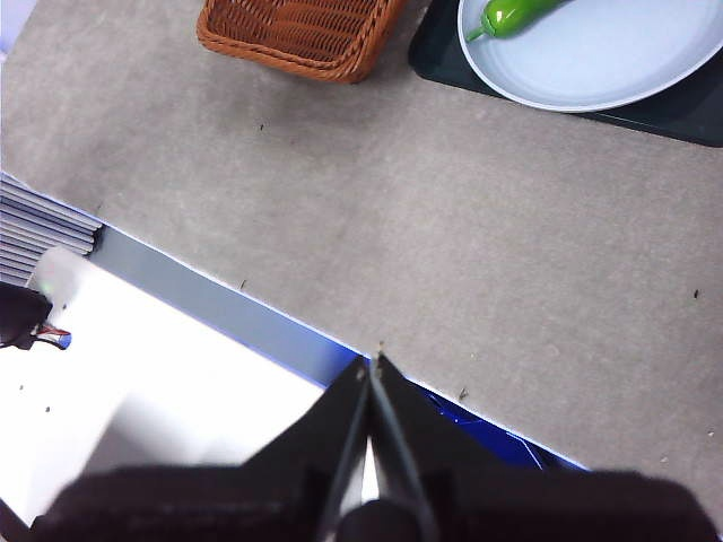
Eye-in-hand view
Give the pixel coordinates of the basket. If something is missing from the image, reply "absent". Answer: (299, 32)
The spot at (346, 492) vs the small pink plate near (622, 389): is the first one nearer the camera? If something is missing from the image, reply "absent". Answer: absent
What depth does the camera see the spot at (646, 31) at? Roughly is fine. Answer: Roughly 370 millimeters.
